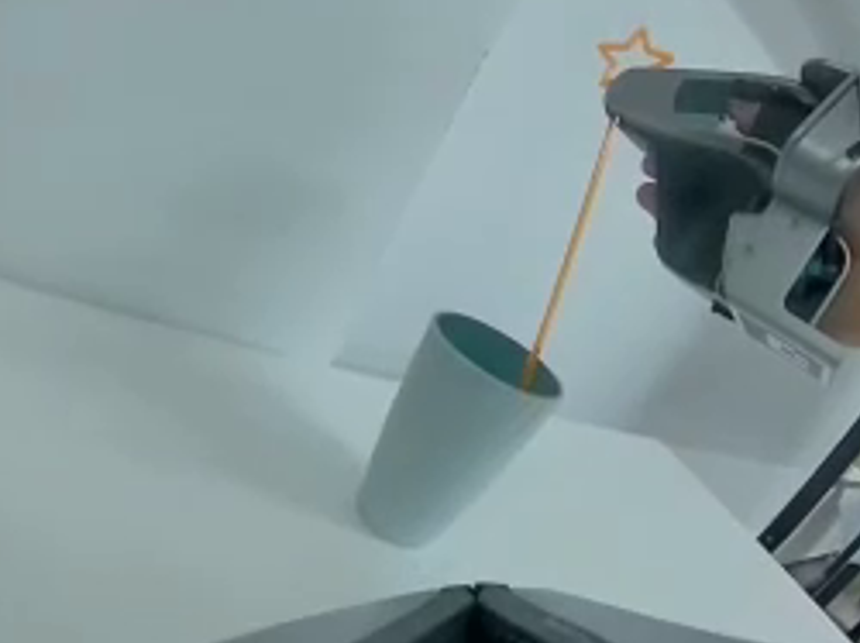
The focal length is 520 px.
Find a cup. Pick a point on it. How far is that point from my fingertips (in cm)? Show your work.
Where the fingertips would meet: pixel (492, 583), depth ≈ 11.0 cm
Cup: pixel (459, 424), depth ≈ 24.1 cm
Forward = object depth - fingertip depth = 24.1 - 11.0 = 13.1 cm
Right of the fingertips ≈ -0.7 cm
Down from the fingertips ≈ -1.6 cm
Distance = sqrt(forward^2 + right^2 + down^2) = sqrt(13.1^2 + (-0.7)^2 + (-1.6)^2) = 13.2 cm
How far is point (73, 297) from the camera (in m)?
0.307
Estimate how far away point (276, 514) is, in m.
0.256
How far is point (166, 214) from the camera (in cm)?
30.9
